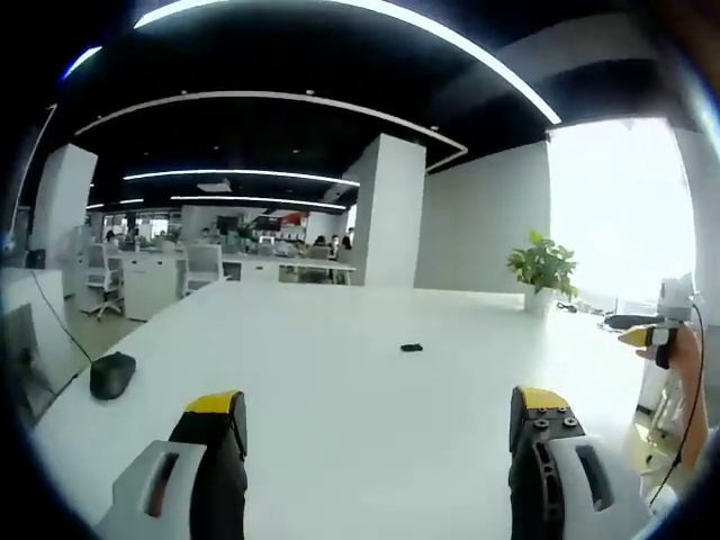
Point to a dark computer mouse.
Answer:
[113,374]

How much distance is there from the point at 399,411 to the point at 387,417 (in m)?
0.021

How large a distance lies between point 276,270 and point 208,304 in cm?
184.0

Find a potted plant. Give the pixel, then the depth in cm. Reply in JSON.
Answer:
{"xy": [545, 269], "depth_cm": 80.9}

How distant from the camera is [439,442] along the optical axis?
0.195m

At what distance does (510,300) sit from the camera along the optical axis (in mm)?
1202

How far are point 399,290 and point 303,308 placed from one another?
0.618 m

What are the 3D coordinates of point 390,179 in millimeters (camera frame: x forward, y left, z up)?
(2846, -256, 1342)

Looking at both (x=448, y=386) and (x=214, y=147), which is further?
(x=214, y=147)

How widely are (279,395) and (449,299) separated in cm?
91.7

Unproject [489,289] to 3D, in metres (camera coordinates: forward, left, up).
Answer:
(2.675, -1.461, -0.069)

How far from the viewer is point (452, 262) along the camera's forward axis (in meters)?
3.357

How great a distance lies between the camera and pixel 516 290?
2297 mm

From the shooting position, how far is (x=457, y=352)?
1.449 feet

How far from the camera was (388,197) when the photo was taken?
2.881 meters

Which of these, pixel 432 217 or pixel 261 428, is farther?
pixel 432 217

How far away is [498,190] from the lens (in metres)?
2.513

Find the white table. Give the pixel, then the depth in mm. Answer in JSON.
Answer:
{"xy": [338, 381], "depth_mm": 305}

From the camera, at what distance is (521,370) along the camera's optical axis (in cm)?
35.4
